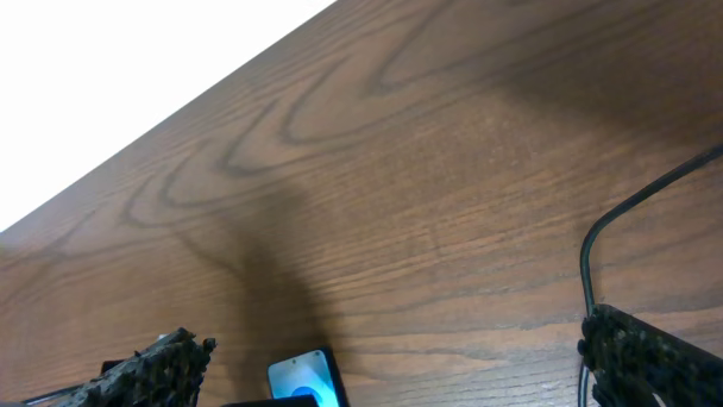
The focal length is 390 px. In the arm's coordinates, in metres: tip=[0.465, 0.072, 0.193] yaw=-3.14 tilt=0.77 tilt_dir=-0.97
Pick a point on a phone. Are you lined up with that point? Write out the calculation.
Phone: at (302, 375)
Spot straight below the gripper: (516, 311)
Offset right in the image ≈ -0.181 m
Offset up in the image ≈ -0.062 m
Image right, in the arm's axes = (cos(yaw), sin(yaw)) = (cos(-3.14), sin(-3.14)) = (-1.000, -0.002)
Image up, in the arm's axes = (-sin(yaw), cos(yaw)) = (0.002, -1.000)
Move = offset right × image right + offset up × image up = -0.181 × (-1.000, -0.002) + (-0.062) × (0.002, -1.000) = (0.181, 0.062) m
New position = tip + move = (0.465, 0.072) + (0.181, 0.062) = (0.646, 0.134) m
Distance to move = √(0.181² + 0.062²) = 0.191 m
Lined up (within 0.02 m)? 0.191 ≥ 0.02, so no
